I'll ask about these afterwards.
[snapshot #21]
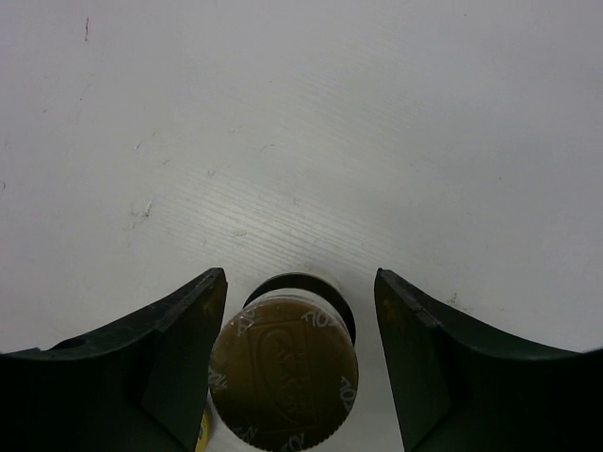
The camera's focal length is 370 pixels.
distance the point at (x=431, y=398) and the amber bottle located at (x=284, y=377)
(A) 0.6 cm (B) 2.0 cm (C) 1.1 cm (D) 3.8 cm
D

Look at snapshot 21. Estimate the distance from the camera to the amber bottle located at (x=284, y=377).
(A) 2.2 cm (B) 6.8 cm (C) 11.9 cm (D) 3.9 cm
B

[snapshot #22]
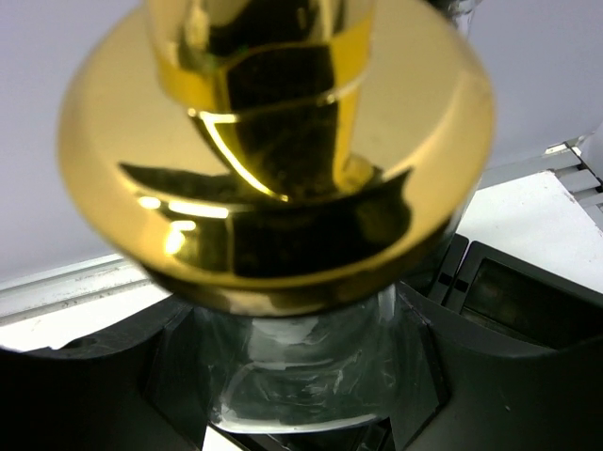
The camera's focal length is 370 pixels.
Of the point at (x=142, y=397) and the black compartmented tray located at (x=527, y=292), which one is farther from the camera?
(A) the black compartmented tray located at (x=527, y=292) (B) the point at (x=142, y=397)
A

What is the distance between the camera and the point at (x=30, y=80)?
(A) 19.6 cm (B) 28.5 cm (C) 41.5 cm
A

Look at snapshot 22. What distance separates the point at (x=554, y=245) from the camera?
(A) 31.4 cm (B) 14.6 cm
A

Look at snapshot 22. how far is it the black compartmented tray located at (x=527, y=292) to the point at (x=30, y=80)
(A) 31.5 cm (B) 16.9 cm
A

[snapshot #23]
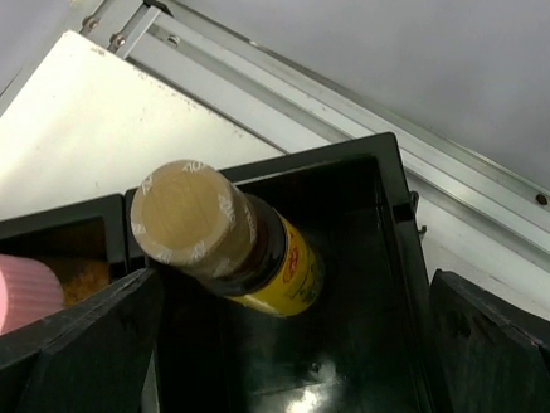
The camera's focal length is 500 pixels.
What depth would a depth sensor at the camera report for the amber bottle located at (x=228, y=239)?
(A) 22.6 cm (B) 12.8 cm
B

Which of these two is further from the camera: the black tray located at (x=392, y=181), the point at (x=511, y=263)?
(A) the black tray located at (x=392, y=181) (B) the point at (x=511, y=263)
B

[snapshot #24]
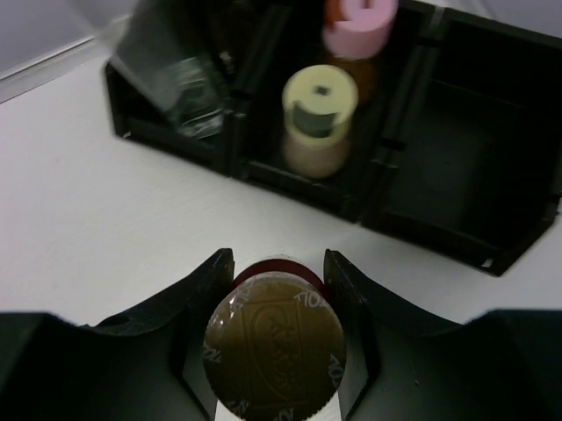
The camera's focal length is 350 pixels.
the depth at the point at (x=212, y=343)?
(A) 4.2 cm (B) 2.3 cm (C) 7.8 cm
C

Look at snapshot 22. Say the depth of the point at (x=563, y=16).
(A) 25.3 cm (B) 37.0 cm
A

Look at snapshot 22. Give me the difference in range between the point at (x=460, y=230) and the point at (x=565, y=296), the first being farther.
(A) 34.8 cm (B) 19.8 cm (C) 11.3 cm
C

